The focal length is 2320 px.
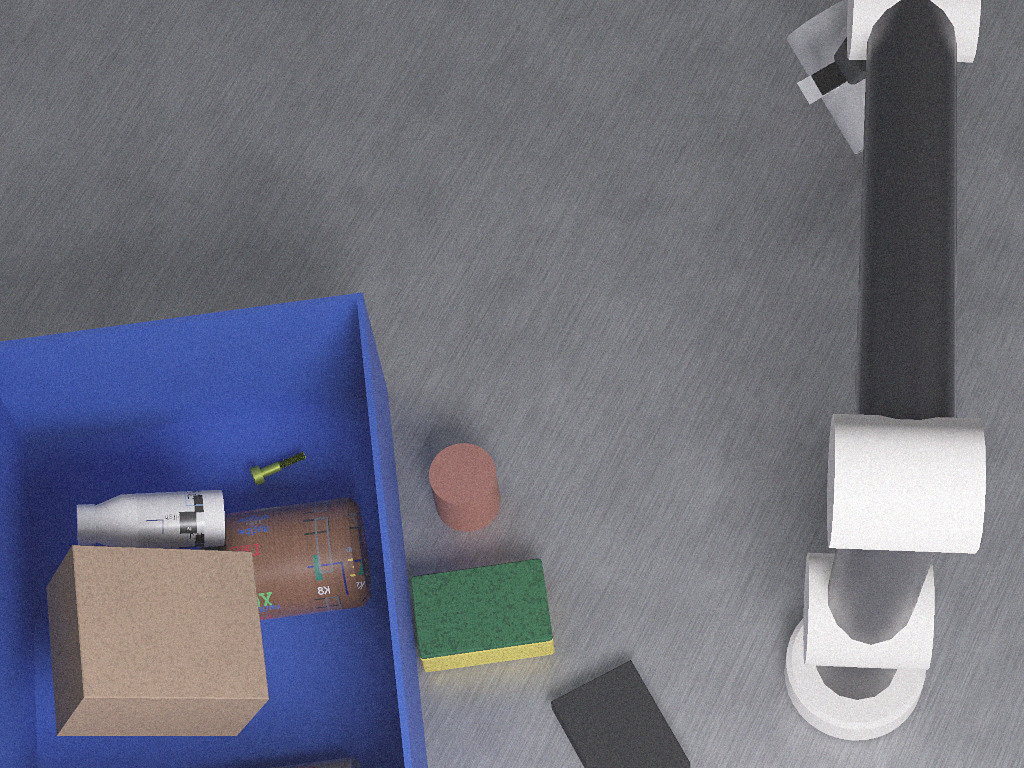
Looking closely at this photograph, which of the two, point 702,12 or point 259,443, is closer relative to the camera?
point 259,443

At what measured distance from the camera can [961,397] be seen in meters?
1.85

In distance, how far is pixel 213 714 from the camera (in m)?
1.64

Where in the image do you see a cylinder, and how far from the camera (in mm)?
[465,487], 1784 mm

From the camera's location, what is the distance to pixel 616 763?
1717 mm

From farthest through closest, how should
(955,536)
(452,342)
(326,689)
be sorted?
1. (452,342)
2. (326,689)
3. (955,536)

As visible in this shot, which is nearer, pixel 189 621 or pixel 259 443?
pixel 189 621

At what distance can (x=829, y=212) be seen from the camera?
193.2 centimetres

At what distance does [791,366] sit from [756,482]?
0.11 meters

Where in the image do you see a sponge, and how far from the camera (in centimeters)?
[482, 615], 175.6 centimeters

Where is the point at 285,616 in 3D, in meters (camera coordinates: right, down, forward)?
(-0.173, 0.177, 1.767)

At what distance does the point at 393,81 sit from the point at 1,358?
459 mm

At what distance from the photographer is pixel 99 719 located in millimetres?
1616

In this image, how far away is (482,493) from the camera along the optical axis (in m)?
1.78

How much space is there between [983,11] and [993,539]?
49.3 centimetres

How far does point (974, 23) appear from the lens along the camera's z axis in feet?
5.17

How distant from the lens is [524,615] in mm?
1754

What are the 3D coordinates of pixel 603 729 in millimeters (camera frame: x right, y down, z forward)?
(68, 258, 1728)

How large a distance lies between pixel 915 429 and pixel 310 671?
2.027ft
